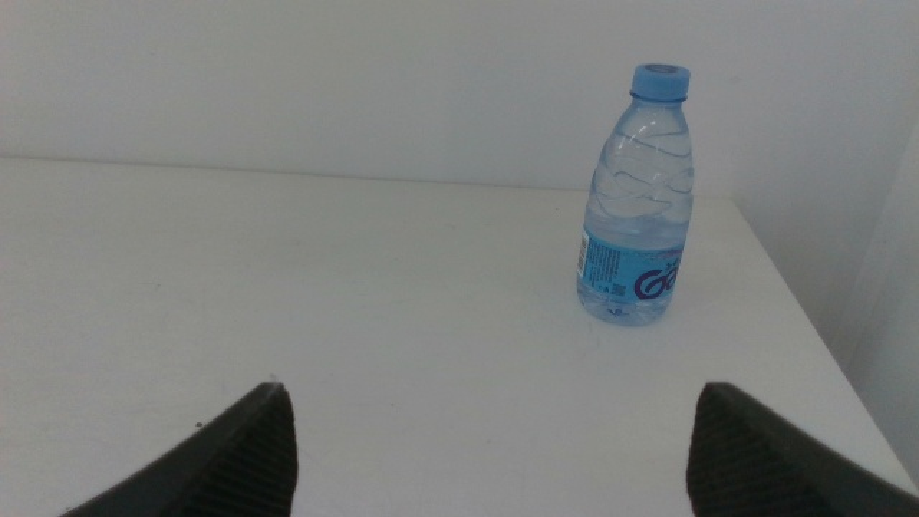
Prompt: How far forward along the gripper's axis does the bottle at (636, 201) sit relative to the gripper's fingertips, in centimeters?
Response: 27.5 cm

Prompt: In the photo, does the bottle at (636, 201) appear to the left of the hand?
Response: no

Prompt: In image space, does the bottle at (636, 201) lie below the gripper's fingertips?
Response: no

